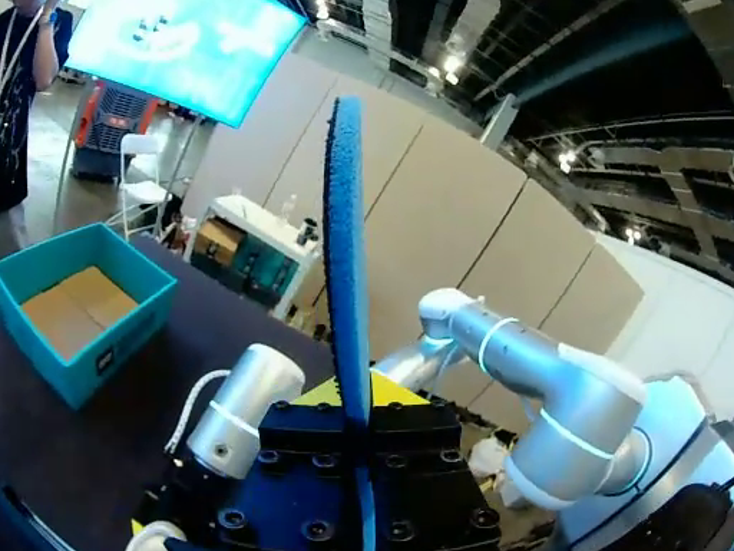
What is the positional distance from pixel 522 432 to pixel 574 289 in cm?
152.5

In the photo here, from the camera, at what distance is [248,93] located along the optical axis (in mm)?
1141

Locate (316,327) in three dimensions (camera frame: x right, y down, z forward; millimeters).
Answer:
(-406, 422, 2387)

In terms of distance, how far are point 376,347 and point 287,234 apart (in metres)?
1.09

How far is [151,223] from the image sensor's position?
83.08 inches

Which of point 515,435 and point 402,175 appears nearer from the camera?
point 402,175

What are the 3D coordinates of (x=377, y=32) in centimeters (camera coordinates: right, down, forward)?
(27.7, -553.1, 529.6)

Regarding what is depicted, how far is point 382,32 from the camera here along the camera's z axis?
5216 millimetres

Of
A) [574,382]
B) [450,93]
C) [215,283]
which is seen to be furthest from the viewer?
[450,93]

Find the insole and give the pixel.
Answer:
(346, 266)

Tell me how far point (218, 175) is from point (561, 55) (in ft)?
18.42

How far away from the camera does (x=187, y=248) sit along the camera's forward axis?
5.722 ft

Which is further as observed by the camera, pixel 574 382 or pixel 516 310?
pixel 516 310

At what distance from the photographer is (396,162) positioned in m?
1.99

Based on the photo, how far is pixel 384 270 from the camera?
2.15m

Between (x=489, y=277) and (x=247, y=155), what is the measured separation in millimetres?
2105

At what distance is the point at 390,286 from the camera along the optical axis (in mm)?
2165

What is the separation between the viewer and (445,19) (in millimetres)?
4189
